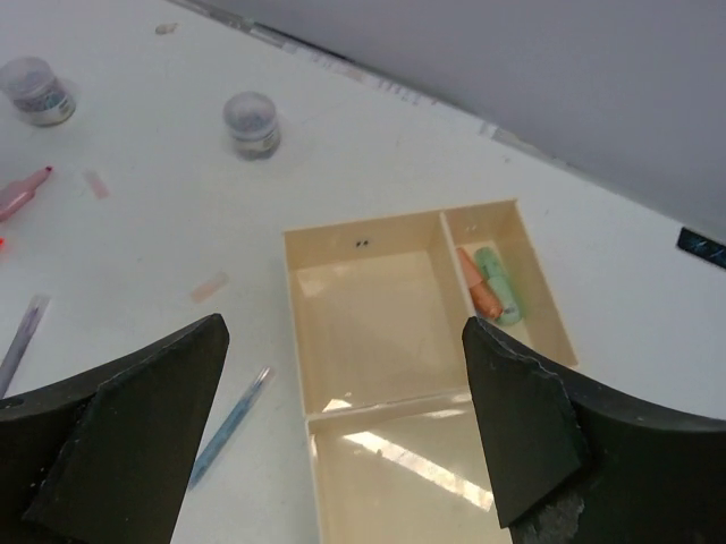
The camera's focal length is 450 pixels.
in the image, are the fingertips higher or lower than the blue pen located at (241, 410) higher
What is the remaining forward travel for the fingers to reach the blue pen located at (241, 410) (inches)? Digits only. 3.0
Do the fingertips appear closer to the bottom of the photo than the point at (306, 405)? no
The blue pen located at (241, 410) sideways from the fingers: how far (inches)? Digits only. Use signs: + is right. -4.1
